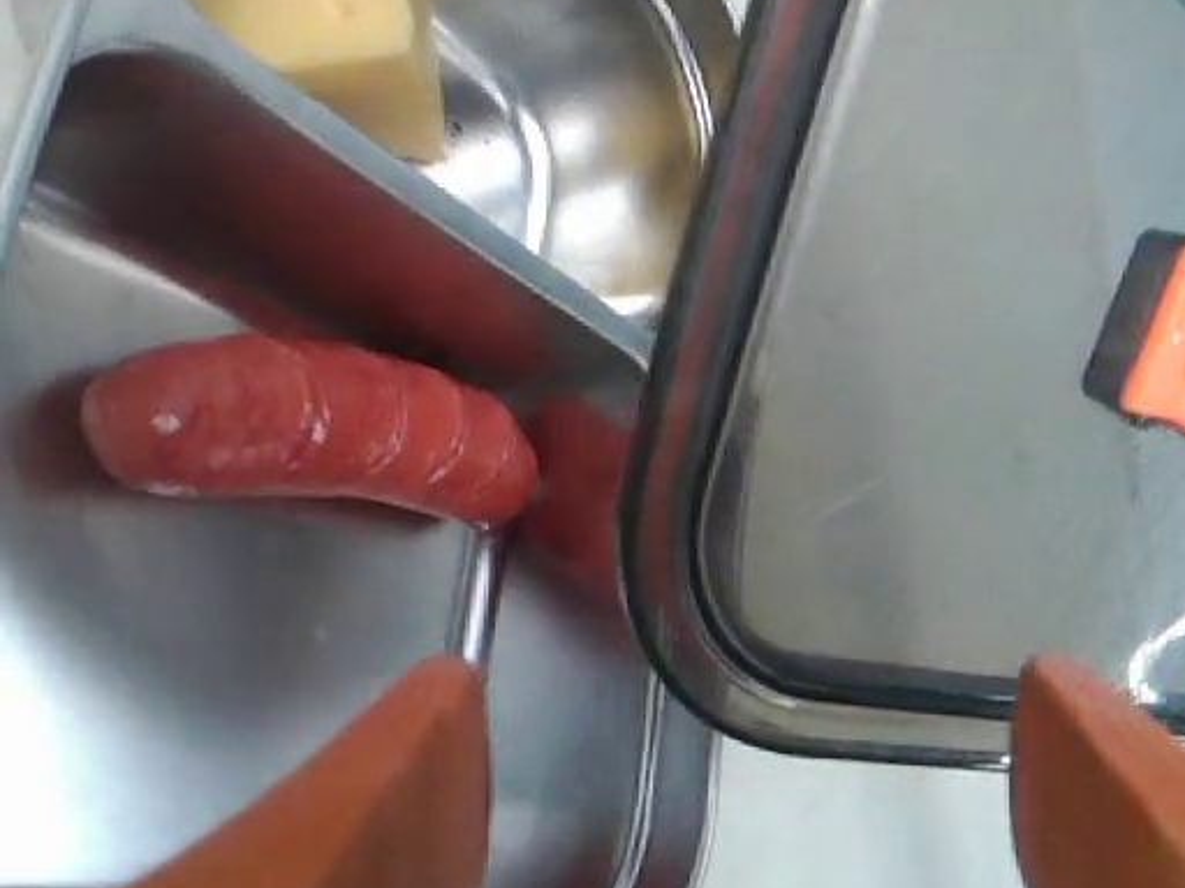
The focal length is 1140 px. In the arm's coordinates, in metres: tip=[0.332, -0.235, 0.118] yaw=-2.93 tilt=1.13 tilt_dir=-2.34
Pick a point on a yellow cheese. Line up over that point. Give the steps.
Yellow cheese: pixel (332, 8)
Going straight down, the gripper lands at: (45, 705)
Gap right in the picture ≈ 0.019 m
Gap up in the picture ≈ 0.120 m
Picture right, in the arm's axes = (cos(yaw), sin(yaw)) = (cos(-2.93), sin(-2.93)) = (-0.978, -0.210)
Picture up, in the arm's axes = (-sin(yaw), cos(yaw)) = (0.210, -0.978)
Move = gap right * picture right + gap up * picture up = 0.019 * (-0.978, -0.210) + 0.120 * (0.210, -0.978) = (0.007, -0.121) m
Goal = tip + move = (0.332, -0.235) + (0.007, -0.121) = (0.339, -0.356) m
Length of the move = sqrt(0.007^2 + (-0.121)^2) = 0.121 m
Lined up to begin with (within 0.02 m)? 0.121 >= 0.02, so no
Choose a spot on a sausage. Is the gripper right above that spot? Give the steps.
Sausage: pixel (244, 412)
Going straight down, the gripper lands at: (45, 705)
Gap right in the picture ≈ 0.015 m
Gap up in the picture ≈ 0.048 m
Picture right, in the arm's axes = (cos(yaw), sin(yaw)) = (cos(-2.93), sin(-2.93)) = (-0.978, -0.210)
Picture up, in the arm's axes = (-sin(yaw), cos(yaw)) = (0.210, -0.978)
Move = gap right * picture right + gap up * picture up = 0.015 * (-0.978, -0.210) + 0.048 * (0.210, -0.978) = (-0.005, -0.050) m
Goal = tip + move = (0.332, -0.235) + (-0.005, -0.050) = (0.327, -0.285) m
Length of the move = sqrt((-0.005)^2 + (-0.050)^2) = 0.050 m
Lined up (within 0.02 m)? 0.050 >= 0.02, so no
